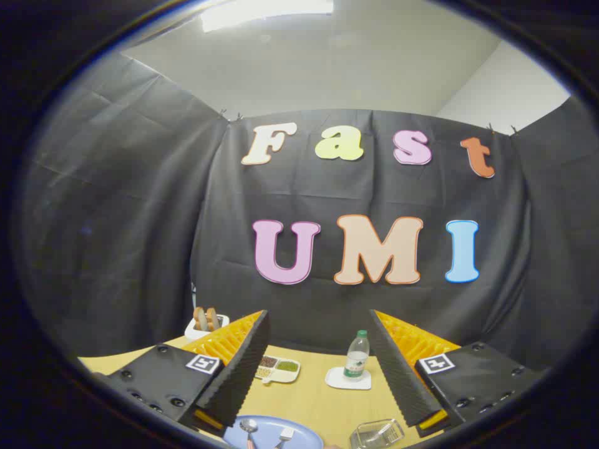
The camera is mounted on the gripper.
From the camera, how far is the white holder at pixel (205, 323), in inches? Don't use digits.
Twenty inches.
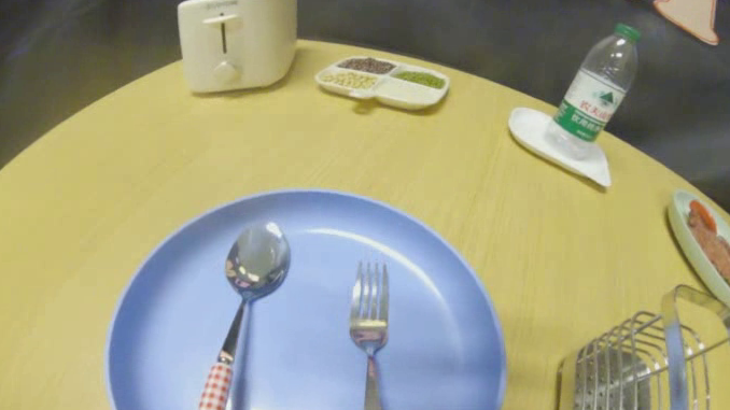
From the camera, how far is the blue plate at pixel (437, 363), in inches? Don't use digits.
Seven inches.
